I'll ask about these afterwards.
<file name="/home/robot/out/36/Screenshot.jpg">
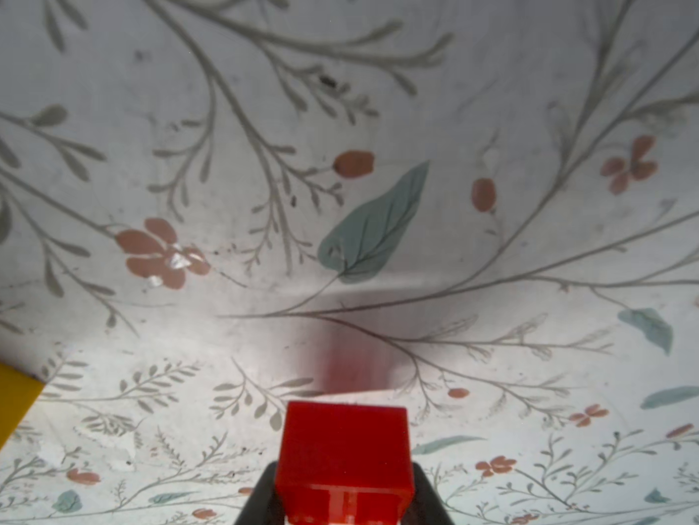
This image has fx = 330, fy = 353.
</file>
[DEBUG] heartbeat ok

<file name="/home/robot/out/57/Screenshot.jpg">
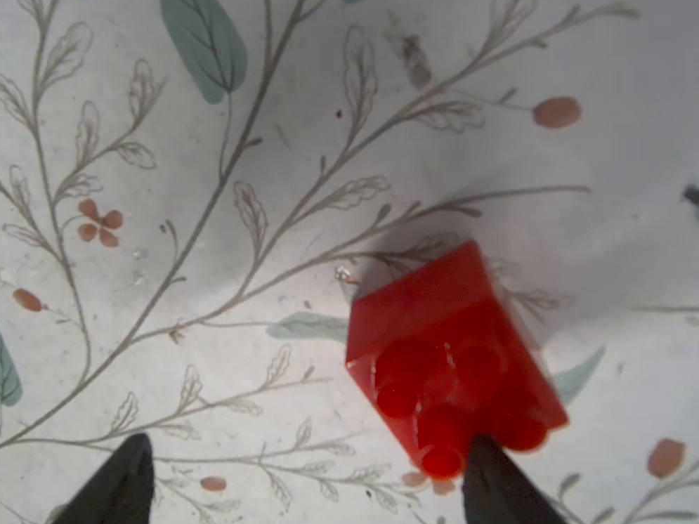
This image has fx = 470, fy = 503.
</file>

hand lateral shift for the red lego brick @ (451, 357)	right 25mm
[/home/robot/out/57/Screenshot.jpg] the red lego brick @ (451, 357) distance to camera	87mm
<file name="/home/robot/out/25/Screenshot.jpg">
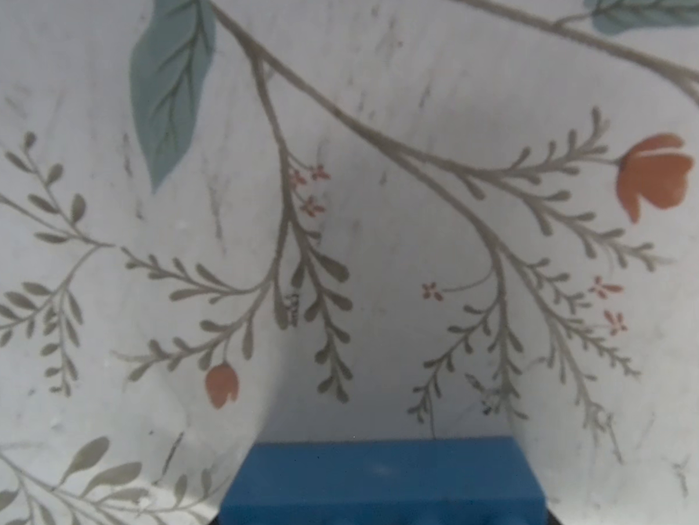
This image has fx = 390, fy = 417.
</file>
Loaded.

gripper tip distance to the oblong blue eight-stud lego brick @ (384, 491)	22mm
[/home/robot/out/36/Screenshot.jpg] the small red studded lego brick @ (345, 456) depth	83mm
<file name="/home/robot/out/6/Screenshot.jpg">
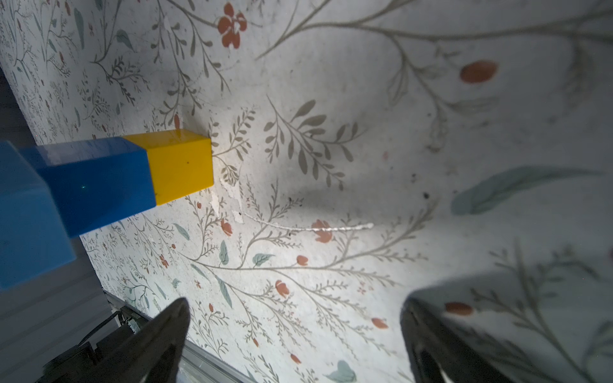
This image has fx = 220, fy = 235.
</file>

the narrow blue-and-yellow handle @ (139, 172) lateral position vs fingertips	left 83mm
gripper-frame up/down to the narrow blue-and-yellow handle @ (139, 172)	up 45mm
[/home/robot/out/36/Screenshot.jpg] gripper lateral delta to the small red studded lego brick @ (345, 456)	left 1mm
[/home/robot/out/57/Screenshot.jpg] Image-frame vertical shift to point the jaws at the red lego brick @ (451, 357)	up
